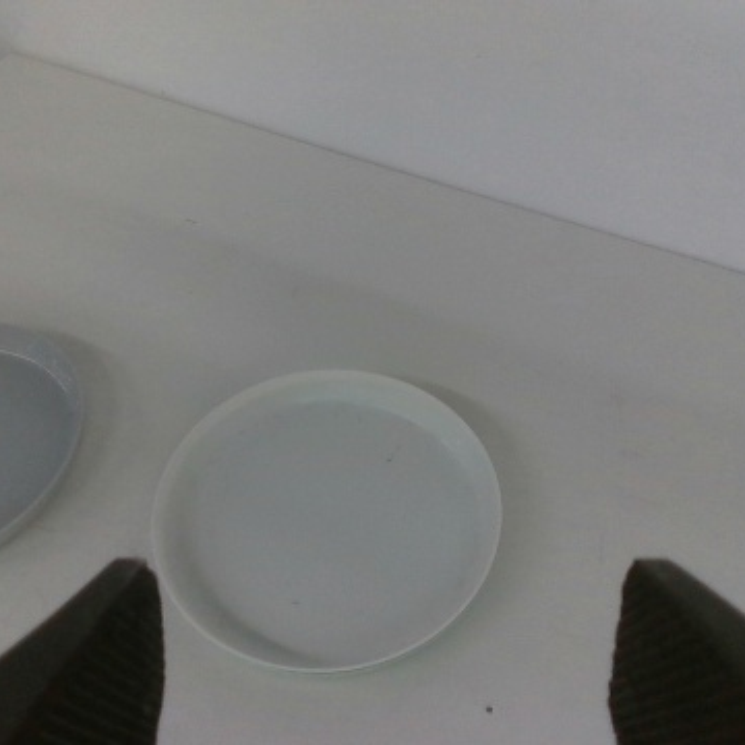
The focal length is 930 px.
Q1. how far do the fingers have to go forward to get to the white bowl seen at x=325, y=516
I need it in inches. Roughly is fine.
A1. About 14 in.

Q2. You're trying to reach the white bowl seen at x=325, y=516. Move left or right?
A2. Left.

